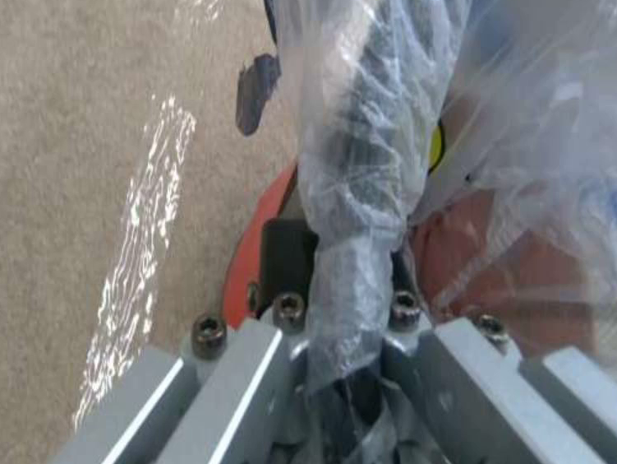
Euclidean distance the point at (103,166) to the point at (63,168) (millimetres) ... 31
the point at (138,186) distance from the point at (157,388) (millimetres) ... 294
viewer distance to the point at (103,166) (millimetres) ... 332
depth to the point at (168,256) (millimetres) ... 340
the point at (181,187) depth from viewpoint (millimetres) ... 351
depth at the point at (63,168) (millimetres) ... 321
